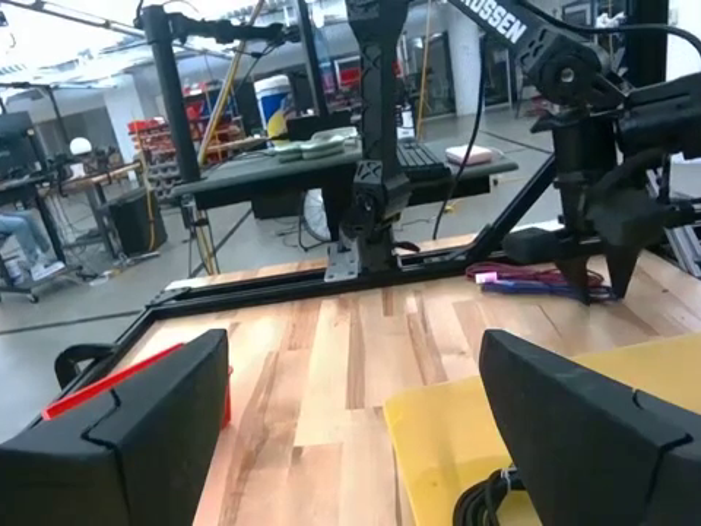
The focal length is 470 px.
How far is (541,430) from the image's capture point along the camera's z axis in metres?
0.086

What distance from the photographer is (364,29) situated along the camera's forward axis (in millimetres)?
576

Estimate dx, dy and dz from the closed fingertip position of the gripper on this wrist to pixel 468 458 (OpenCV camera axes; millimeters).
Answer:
(87, 129, 256)

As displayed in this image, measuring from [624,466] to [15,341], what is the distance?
11.627 ft

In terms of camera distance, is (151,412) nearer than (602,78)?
Yes

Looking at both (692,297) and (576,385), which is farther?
(692,297)

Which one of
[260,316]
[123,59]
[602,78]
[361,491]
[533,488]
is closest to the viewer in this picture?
[533,488]

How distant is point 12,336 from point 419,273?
321.2 cm

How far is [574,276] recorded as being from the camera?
543mm

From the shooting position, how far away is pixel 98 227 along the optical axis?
3.629 metres

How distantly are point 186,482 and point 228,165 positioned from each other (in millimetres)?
1065

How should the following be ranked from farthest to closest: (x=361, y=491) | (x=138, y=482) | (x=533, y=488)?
1. (x=361, y=491)
2. (x=533, y=488)
3. (x=138, y=482)

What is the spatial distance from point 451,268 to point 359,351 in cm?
22.3

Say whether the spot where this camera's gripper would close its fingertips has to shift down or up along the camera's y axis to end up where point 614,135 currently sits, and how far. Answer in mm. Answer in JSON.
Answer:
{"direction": "up", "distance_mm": 148}

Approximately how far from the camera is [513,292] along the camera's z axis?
61.4 centimetres

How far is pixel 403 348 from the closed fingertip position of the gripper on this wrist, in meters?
0.434

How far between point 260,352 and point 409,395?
0.208m

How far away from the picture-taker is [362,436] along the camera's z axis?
40.8 centimetres

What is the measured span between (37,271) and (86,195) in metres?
0.707

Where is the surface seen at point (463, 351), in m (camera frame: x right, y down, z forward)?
(0.118, 0.093, 0.507)

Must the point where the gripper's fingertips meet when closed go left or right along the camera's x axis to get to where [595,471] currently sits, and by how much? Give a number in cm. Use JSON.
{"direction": "right", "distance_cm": 3.5}

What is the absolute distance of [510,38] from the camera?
50.1cm

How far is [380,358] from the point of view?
20.48 inches

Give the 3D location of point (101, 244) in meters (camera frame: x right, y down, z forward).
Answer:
(-2.102, -0.155, 3.823)

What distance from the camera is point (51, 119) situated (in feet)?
13.632

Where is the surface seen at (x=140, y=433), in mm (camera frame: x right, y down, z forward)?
(-28, 23, 61)
